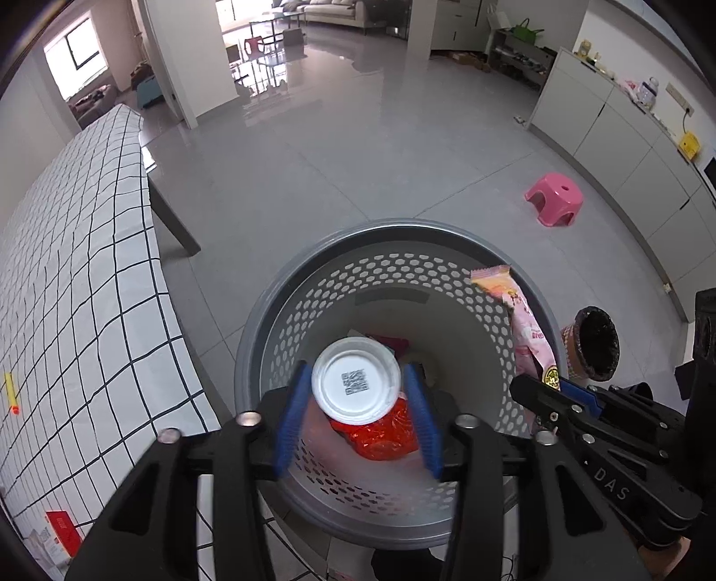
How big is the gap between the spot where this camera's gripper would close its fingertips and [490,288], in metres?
0.100

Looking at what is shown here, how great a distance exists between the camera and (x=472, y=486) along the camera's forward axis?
1.90 inches

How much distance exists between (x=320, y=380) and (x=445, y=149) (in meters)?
1.611

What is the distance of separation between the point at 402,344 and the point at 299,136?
1.477 meters

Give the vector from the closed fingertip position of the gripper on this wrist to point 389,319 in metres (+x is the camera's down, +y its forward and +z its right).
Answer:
(-0.007, 0.237, 0.042)

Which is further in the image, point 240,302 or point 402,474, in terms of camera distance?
point 240,302

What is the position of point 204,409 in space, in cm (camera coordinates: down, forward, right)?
(7.1, 14.7, -9.9)

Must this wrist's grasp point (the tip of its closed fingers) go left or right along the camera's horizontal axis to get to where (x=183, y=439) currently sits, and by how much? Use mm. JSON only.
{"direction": "left", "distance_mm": 52}

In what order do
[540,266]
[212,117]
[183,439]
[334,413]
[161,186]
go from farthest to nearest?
1. [212,117]
2. [161,186]
3. [540,266]
4. [334,413]
5. [183,439]

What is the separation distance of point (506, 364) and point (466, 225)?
101.5 centimetres

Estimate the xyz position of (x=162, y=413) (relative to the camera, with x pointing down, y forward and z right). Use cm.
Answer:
(7.7, 14.0, -13.3)

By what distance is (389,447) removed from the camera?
317mm

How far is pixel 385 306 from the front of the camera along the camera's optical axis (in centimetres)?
34.1

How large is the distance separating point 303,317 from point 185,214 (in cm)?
129.7

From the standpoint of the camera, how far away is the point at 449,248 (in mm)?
235

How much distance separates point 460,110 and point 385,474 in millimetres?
2212

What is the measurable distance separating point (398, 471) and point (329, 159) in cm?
138.3

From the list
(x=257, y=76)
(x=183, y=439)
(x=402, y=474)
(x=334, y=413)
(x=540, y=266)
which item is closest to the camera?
(x=183, y=439)

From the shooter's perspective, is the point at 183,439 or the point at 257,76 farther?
the point at 257,76

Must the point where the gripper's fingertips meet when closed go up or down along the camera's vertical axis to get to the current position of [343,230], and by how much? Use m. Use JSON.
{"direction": "up", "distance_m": 0.091}

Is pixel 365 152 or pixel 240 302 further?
pixel 365 152

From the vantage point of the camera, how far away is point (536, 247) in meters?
1.098

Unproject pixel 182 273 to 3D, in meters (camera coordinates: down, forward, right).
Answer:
(-0.112, 1.012, -0.759)

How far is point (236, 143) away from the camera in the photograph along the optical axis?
4.540ft

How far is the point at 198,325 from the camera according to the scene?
3.037 ft

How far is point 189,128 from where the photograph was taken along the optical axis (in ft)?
5.002

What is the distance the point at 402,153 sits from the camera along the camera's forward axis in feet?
4.334
